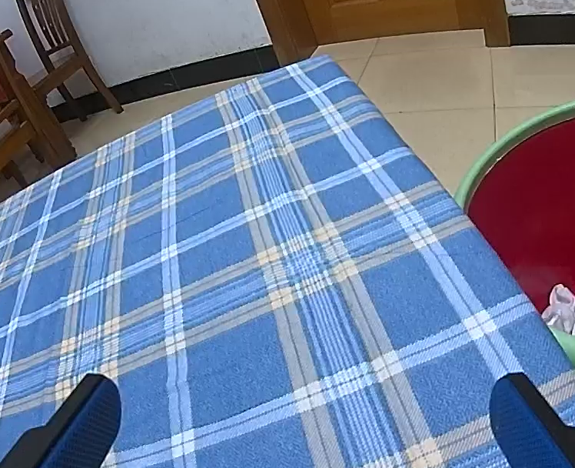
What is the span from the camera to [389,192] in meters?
0.295

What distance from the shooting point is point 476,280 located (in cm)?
22.3

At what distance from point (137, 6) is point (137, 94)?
51.9 centimetres

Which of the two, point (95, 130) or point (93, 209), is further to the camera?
point (95, 130)

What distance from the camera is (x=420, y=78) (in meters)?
1.583

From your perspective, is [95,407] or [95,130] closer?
[95,407]

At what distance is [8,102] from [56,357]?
155.7 cm

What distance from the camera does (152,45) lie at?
2.144 m

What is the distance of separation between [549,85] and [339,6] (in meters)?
1.018

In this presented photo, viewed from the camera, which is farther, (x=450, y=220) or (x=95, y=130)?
(x=95, y=130)

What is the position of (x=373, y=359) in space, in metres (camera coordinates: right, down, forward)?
(0.040, 0.058, 0.212)

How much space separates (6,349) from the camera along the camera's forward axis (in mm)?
317

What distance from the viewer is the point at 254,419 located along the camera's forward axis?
0.209 m

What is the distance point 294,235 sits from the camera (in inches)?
11.63

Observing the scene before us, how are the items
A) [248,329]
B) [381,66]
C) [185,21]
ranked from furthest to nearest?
[185,21]
[381,66]
[248,329]

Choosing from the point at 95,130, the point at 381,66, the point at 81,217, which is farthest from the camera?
the point at 95,130

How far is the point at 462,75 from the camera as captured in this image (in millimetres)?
1517

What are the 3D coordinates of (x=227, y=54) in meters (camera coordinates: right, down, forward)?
(-0.283, -0.832, 2.072)

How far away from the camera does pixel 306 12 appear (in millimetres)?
2004

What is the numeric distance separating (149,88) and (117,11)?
457mm

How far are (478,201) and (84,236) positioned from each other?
33.2 centimetres

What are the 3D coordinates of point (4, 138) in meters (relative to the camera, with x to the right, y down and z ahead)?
(-1.015, -0.346, 1.450)

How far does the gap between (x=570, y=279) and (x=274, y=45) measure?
1.774 metres
